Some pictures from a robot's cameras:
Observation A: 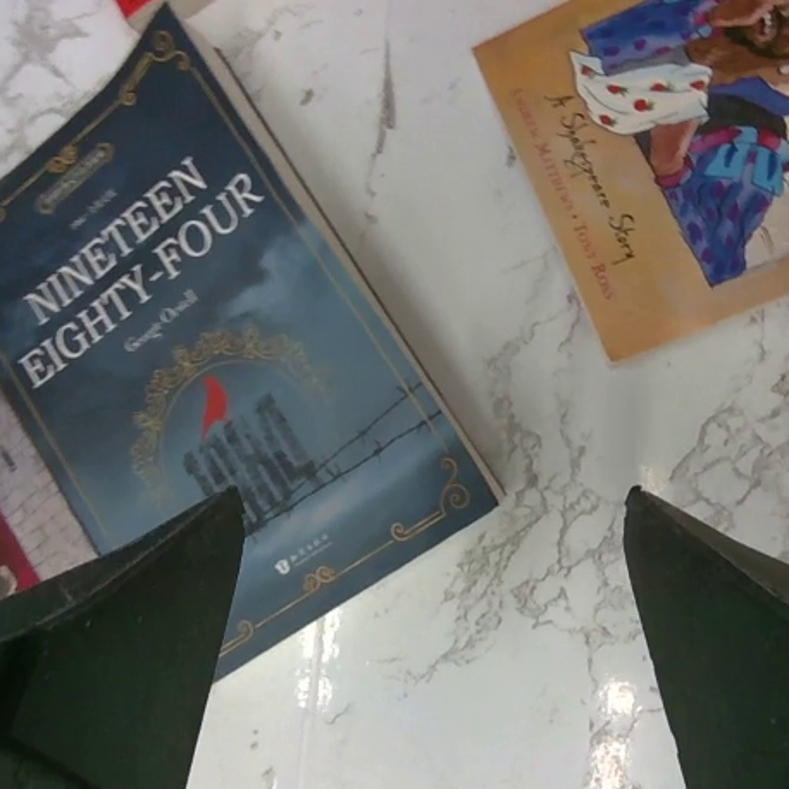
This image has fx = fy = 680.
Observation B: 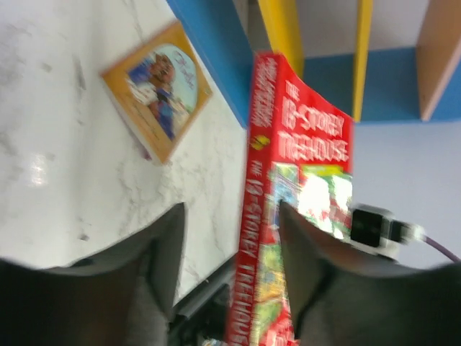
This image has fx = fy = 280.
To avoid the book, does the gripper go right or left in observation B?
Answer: Right
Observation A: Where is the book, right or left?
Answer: Left
